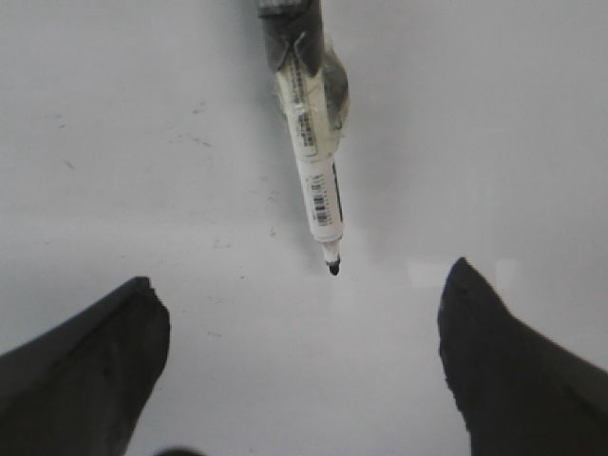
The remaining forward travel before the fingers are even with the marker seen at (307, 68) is 64 millimetres.
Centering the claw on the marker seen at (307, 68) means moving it 2 millimetres to the right and 61 millimetres up.
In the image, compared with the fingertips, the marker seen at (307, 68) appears higher.
